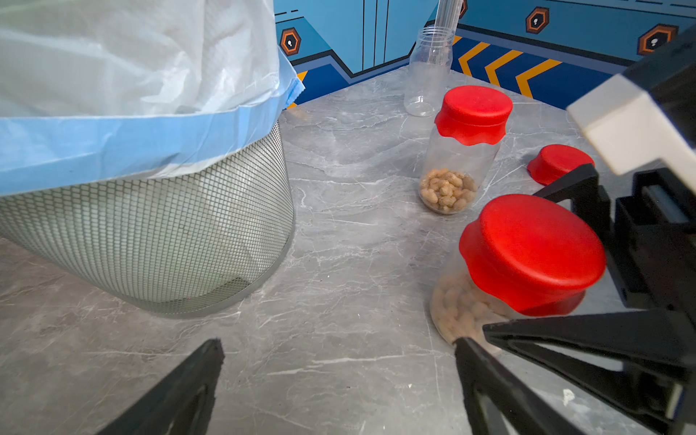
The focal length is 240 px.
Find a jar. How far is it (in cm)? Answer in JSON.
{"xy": [467, 135], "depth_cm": 24.7}
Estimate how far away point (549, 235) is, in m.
0.146
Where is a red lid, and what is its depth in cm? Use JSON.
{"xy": [533, 252], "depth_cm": 14.0}
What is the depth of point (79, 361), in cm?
23.2
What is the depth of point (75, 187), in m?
0.121
